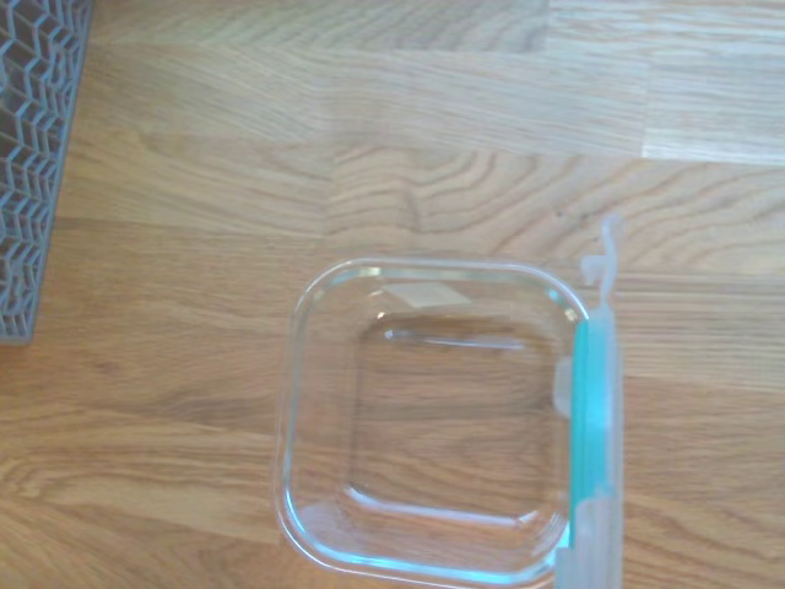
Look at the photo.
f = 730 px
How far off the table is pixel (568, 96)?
approximately 0.0 centimetres
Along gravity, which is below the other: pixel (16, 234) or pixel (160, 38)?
pixel (160, 38)
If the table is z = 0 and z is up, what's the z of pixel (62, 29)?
approximately 2.4 centimetres
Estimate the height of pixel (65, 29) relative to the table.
approximately 2.1 centimetres
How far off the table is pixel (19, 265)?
approximately 2.0 centimetres
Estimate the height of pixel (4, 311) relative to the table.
approximately 2.7 centimetres
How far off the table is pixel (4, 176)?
approximately 4.1 centimetres
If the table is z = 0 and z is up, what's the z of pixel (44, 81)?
approximately 2.9 centimetres
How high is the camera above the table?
approximately 34.7 centimetres
